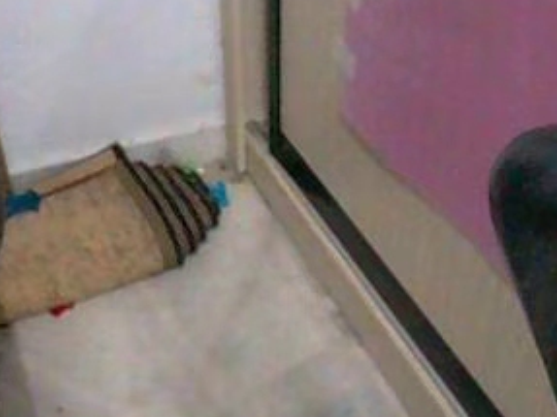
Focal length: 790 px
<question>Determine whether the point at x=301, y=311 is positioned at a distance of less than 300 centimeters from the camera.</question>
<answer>yes</answer>
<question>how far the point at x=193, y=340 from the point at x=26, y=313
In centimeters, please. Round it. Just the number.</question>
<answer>23</answer>
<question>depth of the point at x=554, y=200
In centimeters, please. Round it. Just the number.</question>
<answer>9</answer>
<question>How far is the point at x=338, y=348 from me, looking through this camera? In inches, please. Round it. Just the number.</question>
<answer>41</answer>
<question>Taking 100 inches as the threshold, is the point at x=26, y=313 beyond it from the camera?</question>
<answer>no</answer>
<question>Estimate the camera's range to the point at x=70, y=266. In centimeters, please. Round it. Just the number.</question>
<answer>107</answer>
